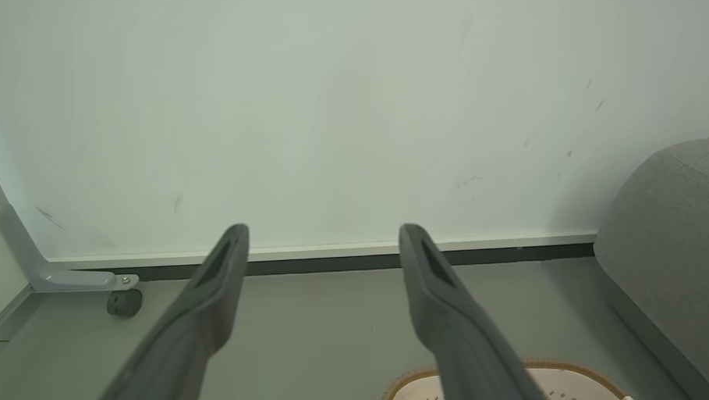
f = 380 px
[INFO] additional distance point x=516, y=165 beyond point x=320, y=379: 147 mm
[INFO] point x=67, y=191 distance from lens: 670 mm
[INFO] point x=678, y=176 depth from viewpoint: 566 mm
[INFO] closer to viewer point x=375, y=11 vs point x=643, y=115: point x=375, y=11
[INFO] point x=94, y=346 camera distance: 631 mm
